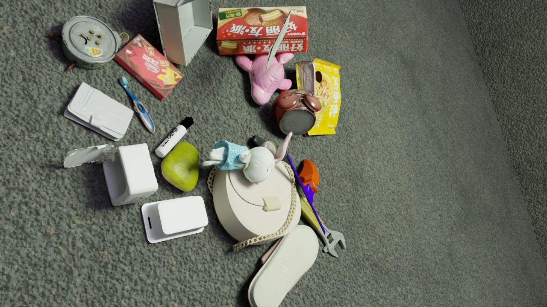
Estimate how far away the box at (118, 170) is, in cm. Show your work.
Edges: (64, 167), (153, 167)
Actual span across the view ≈ 16.0 cm
Span in pixels = 153 - 64 = 89 px
Focal length ≈ 390 px
Depth = focal length · actual span / span in pixels = 390 · 16.0 / 89 = 70.1 cm
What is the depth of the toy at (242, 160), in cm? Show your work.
Edges: (202, 164), (285, 154)
Actual span across the view ≈ 17.9 cm
Span in pixels = √((285 - 202)² + (164 - 154)²) = 84 px
Depth = focal length · actual span / span in pixels = 390 · 17.9 / 84 = 83.1 cm
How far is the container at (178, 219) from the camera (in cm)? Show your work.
Edges: (143, 224), (206, 211)
Actual span across the view ≈ 13.0 cm
Span in pixels = √((206 - 143)² + (224 - 211)²) = 64 px
Depth = focal length · actual span / span in pixels = 390 · 13.0 / 64 = 79.2 cm
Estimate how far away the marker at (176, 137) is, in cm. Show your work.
Edges: (191, 117), (157, 155)
Actual span across the view ≈ 11.4 cm
Span in pixels = √((191 - 157)² + (155 - 117)²) = 51 px
Depth = focal length · actual span / span in pixels = 390 · 11.4 / 51 = 87.2 cm
